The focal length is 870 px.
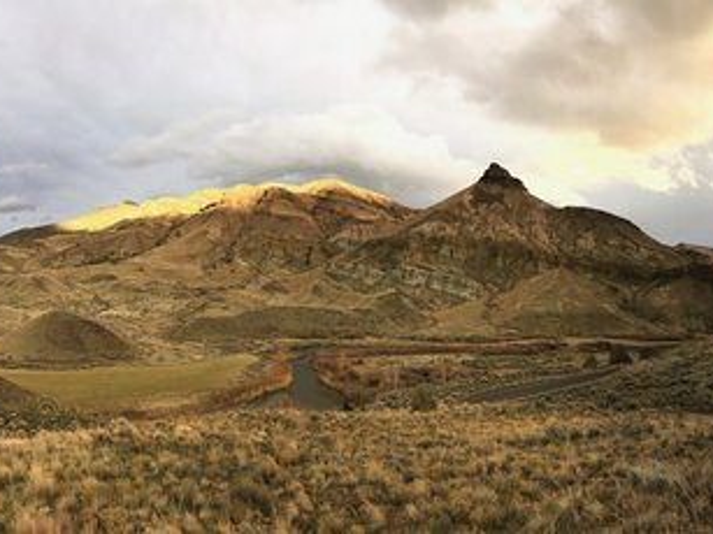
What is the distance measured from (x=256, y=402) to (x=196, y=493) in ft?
175

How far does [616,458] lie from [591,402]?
32.0 metres

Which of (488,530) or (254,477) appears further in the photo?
(254,477)

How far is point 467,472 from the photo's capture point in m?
17.5

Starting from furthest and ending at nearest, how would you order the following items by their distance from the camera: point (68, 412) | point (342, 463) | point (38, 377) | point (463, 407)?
point (38, 377) → point (68, 412) → point (463, 407) → point (342, 463)

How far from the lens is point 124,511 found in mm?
12612

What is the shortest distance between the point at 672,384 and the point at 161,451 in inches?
1657

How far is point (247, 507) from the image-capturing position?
536 inches

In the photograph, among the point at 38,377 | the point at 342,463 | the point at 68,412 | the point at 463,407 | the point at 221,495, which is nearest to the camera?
the point at 221,495

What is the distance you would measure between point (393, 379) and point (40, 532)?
68467mm

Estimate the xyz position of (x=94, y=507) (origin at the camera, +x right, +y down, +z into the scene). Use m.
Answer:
(-4.01, 3.66, 12.80)

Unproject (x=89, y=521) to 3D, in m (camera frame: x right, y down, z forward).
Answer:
(-3.78, 3.59, 11.86)

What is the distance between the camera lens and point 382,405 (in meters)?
57.0

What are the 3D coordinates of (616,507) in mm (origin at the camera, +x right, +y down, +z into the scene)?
(3694, 3475, 13007)

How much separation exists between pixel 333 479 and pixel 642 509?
230 inches

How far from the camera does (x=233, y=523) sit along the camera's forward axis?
1268 centimetres

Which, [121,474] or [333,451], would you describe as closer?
[121,474]

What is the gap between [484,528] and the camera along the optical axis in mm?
12762

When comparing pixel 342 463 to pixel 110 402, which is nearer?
pixel 342 463

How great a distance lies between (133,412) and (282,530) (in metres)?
46.4

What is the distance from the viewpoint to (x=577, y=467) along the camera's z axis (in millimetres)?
17339

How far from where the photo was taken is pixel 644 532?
37.0ft

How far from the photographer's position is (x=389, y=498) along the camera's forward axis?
589 inches
